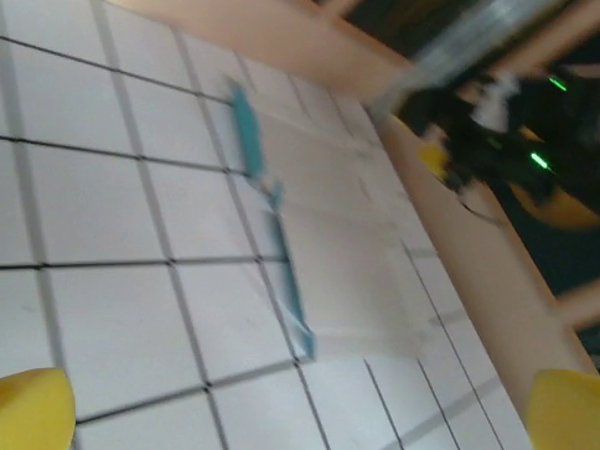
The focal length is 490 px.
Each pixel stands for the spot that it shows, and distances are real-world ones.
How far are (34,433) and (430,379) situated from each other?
0.548 meters

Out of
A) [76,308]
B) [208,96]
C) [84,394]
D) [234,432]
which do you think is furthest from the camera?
[208,96]

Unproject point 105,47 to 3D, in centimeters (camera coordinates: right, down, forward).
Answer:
(-18.6, -17.0, 46.0)

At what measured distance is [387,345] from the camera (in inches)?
21.45

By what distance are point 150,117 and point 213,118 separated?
0.088m

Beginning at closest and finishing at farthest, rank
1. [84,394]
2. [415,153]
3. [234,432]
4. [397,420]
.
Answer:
[84,394]
[234,432]
[397,420]
[415,153]

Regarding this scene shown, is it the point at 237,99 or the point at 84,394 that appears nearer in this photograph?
the point at 84,394

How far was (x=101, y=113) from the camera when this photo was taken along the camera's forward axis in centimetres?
41.5

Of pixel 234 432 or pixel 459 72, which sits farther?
pixel 459 72

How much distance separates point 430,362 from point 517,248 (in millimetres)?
253

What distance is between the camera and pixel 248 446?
354 mm

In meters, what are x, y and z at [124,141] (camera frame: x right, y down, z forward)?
(-0.151, -0.072, 0.417)

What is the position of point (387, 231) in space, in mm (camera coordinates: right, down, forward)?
(121, 8, 685)

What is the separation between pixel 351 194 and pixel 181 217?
0.301 metres

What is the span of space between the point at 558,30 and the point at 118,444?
2.518ft

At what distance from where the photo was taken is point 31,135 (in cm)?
35.5

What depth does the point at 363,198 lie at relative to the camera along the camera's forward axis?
2.253 ft

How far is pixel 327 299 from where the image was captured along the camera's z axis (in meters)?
0.511

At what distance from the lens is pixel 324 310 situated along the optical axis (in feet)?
1.628

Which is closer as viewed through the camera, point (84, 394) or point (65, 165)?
point (84, 394)

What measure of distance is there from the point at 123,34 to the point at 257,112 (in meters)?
0.177

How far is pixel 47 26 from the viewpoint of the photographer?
1.379 feet

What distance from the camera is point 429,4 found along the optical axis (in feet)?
2.267
